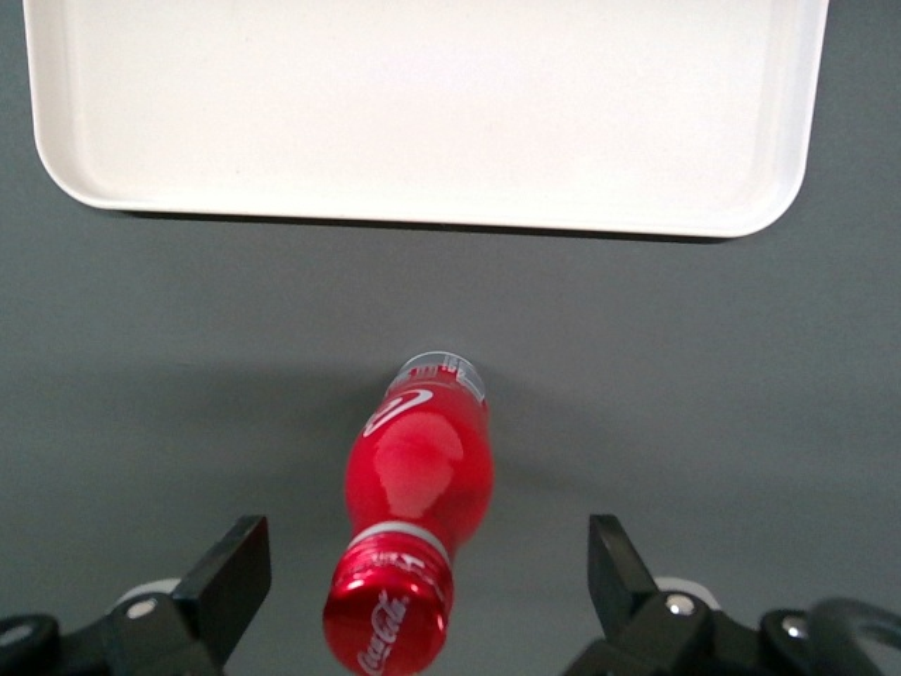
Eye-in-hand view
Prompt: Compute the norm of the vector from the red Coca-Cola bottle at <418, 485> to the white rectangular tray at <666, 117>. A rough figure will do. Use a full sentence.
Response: A straight line from the red Coca-Cola bottle at <418, 485> to the white rectangular tray at <666, 117> would be 217mm long.

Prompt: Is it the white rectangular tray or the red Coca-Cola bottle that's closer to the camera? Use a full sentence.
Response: Measured from the camera, the closer of the white rectangular tray and the red Coca-Cola bottle is the red Coca-Cola bottle.

